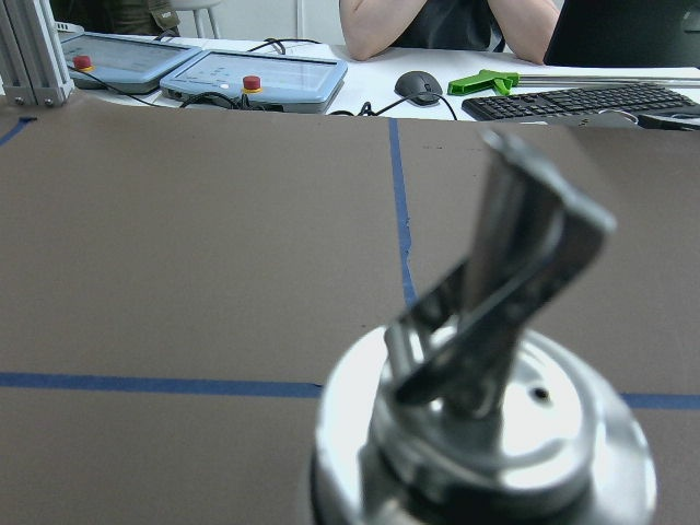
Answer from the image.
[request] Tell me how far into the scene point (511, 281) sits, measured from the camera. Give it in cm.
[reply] 15 cm
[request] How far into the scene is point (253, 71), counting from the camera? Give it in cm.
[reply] 93 cm
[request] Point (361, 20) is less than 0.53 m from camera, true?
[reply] No
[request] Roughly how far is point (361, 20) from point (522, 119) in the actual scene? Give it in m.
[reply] 0.46 m
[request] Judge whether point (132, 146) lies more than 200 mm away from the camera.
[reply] Yes
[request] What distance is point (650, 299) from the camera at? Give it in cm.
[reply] 36 cm
